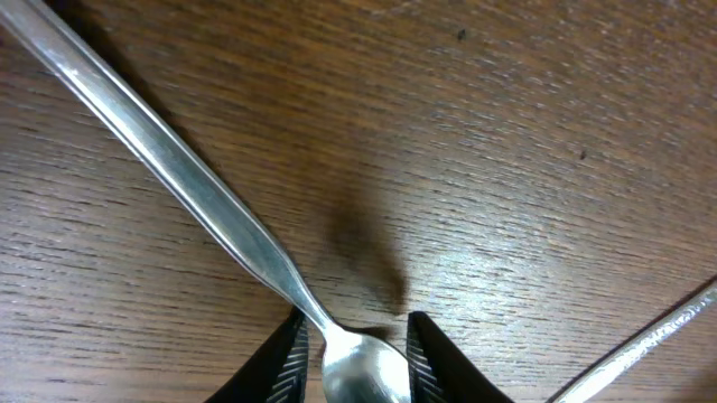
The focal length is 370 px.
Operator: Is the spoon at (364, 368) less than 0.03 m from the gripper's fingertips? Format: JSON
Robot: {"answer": true}
